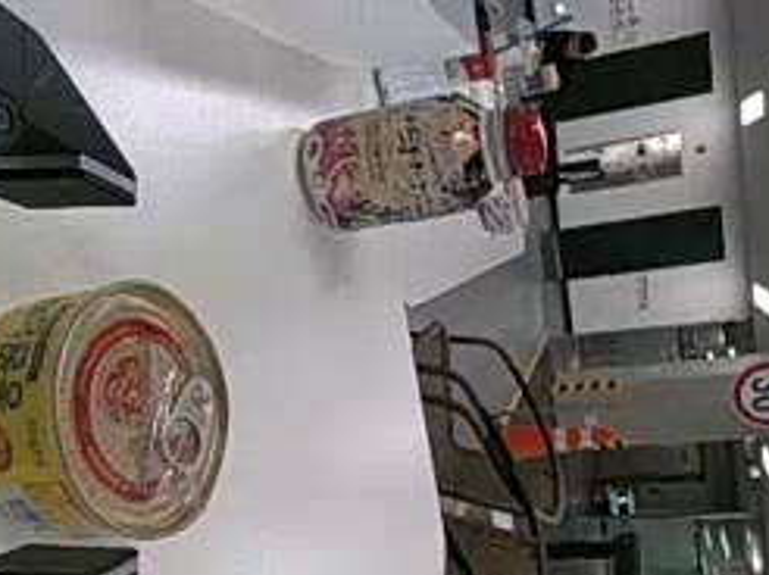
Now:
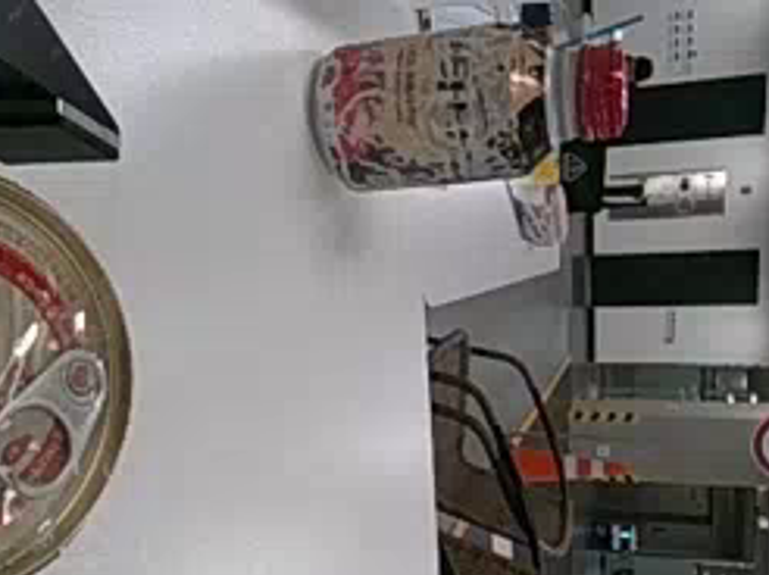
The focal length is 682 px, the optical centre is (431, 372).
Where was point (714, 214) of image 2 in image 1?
[672, 176]
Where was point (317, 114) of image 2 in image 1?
[307, 179]
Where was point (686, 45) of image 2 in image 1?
[628, 12]
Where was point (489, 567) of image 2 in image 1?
[491, 540]
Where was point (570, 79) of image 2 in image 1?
[500, 134]
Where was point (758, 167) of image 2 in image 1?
[710, 125]
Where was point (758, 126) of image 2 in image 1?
[706, 85]
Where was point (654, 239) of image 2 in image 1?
[616, 207]
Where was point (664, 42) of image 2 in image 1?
[607, 11]
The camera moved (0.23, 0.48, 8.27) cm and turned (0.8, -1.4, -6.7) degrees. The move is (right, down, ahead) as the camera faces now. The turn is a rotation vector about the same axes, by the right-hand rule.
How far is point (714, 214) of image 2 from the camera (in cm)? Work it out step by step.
Match in image 1: (672, 176)
Lens distortion: small
With the camera's turn undone = (672, 176) rotated by (-0.8, 1.4, 6.7) degrees = (711, 215)
Shift in x = 711 - 714 = -3 px, too small to triangulate
Depth: about 802.3 cm
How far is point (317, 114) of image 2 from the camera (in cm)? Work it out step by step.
Match in image 1: (307, 179)
Lens distortion: small
With the camera's turn undone = (307, 179) rotated by (-0.8, 1.4, 6.7) degrees = (347, 178)
Shift in y = 178 - 114 = 64 px
Pixels from centre = 178 - 372 = -194 px
Depth = (focal length * move down - pixels from centre * move ahead) / shift = (682 * 0.48 - (-194) * 8.27) / 64 = (327.36 - (-1604.38)) / 64 = 1931.74 / 64 = 30.2 cm
